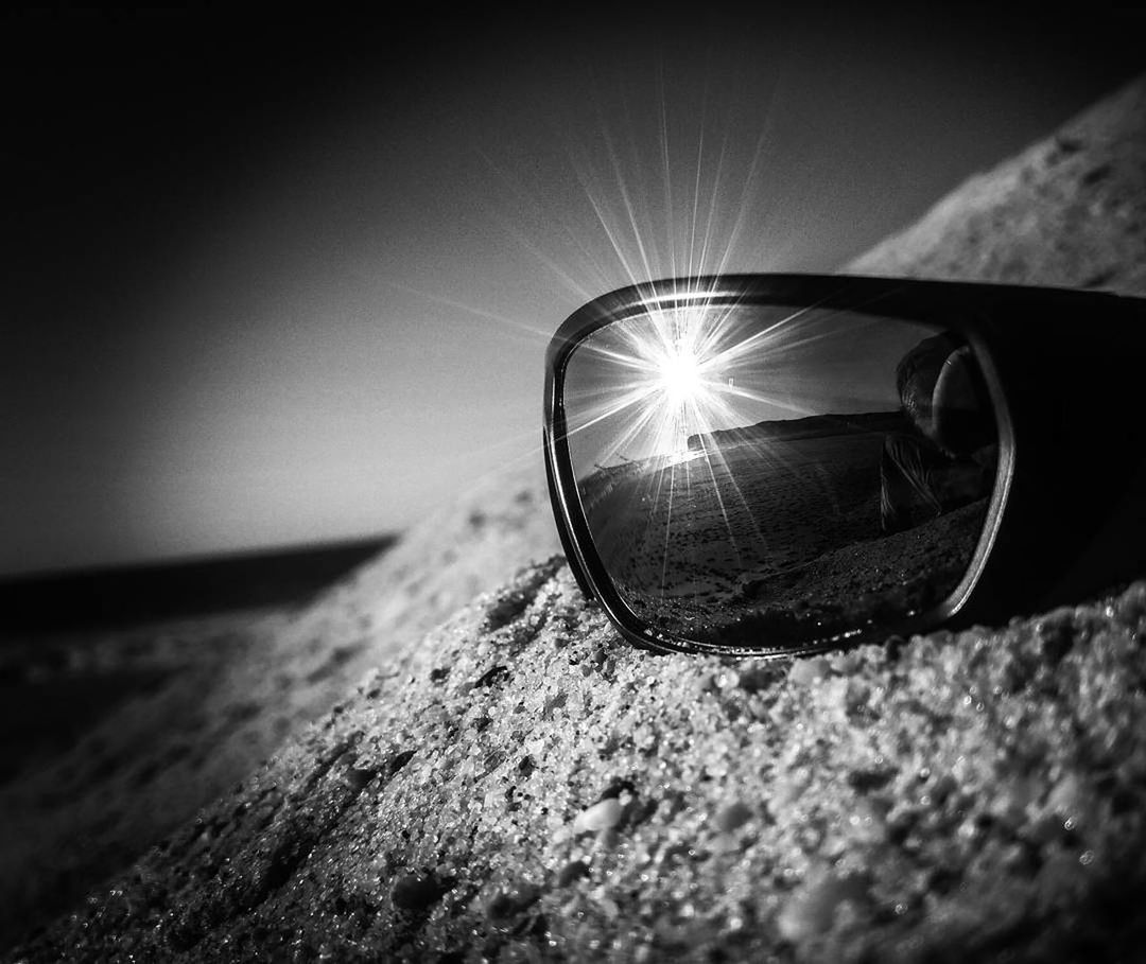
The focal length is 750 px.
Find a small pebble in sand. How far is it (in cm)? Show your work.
Position in the image: (817, 906)
Opposite edges: (779, 931), (857, 878)
Apparent size = √((857 - 779)² + (931 - 878)²) = 94 px
Actual size ≈ 1.1 cm
Distance = focal length · actual size / apparent size = 750 · 1.1 / 94 = 8.8 cm
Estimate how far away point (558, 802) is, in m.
0.12
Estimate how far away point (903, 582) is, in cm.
12.1
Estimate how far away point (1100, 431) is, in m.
0.11
